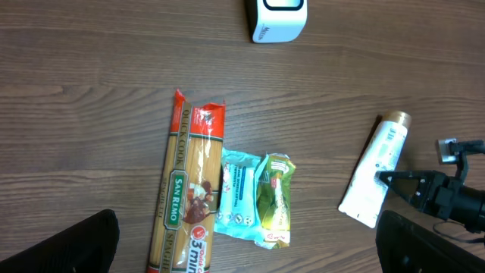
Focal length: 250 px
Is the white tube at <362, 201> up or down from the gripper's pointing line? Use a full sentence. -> In the gripper frame, the vertical direction toward the white tube at <362, 201> is down.
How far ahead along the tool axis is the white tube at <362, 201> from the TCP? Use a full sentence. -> Depth-wise, along the approach, the white tube at <362, 201> lies in front of the fingers by 27.1 cm.
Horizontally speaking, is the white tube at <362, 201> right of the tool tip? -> Yes.
